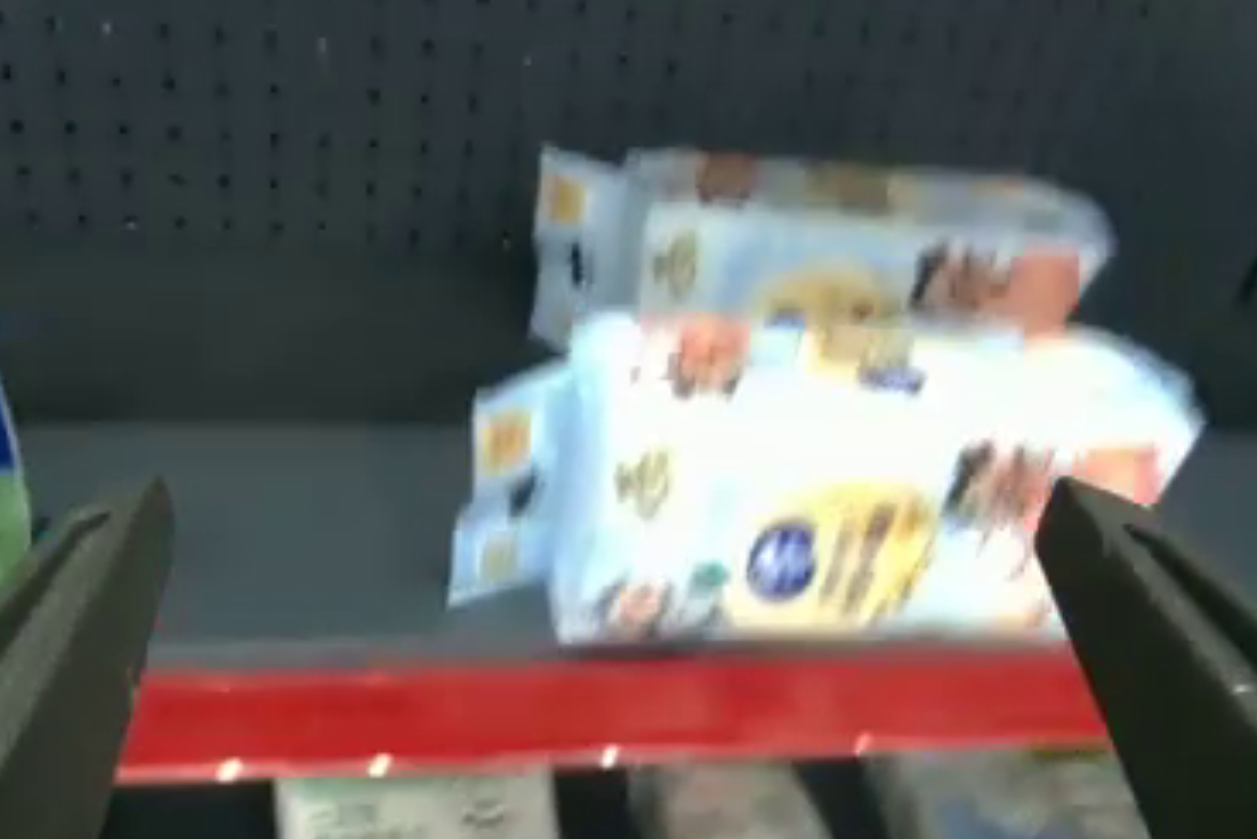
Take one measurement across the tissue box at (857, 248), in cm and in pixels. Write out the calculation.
Real size ≈ 25.2 cm
Endpoints: (539, 248), (1111, 248)
Apparent size = 1111 - 539 = 572 px
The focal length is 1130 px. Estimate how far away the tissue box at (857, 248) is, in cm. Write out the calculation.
Distance from the camera = focal length × real size / apparent size = 1130 × 25.2 / 572 = 49.8 cm
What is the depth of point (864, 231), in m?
0.472
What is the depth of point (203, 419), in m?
0.493
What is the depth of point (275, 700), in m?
0.398
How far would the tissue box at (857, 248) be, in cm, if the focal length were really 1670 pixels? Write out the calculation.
Distance from the camera = focal length × real size / apparent size = 1670 × 25.2 / 572 = 73.6 cm
